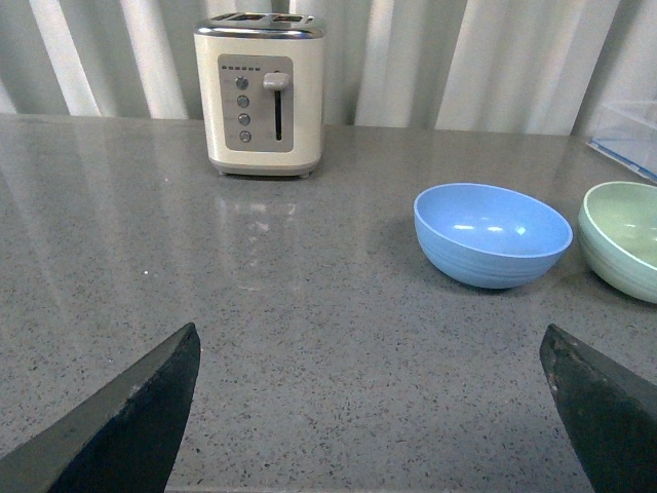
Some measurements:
[request] What is the remaining forward travel for the fingers to reach the blue bowl at (491, 236)? Roughly is fine.
[reply] About 11 inches.
[request] I need to know whether the green bowl at (619, 210) is less than 30 inches from the hand's fingertips. Write 1 for yes and 0 for no.
[reply] 1
[request] Looking at the image, does the blue bowl at (491, 236) sit to the right of the end effector? Write 1 for yes and 0 for no.
[reply] 1
